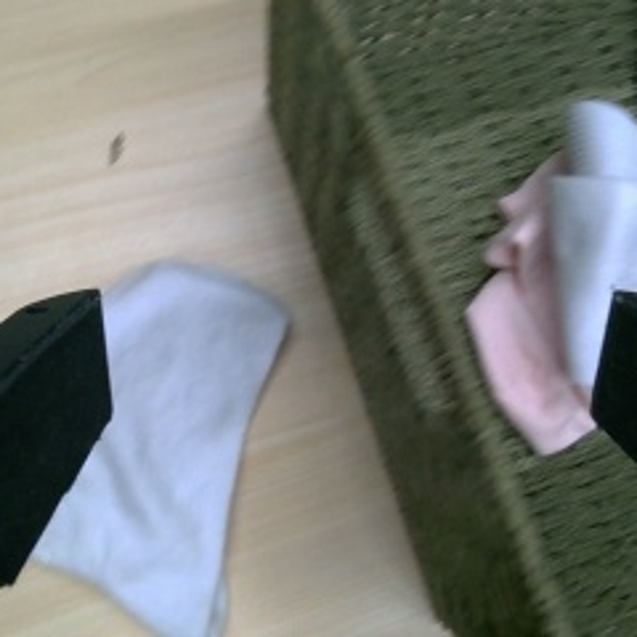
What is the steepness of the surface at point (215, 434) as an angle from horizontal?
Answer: 1 deg
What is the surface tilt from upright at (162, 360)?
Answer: 53 deg
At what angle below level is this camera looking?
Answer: 76 deg
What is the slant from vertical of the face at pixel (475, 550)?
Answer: 1 deg
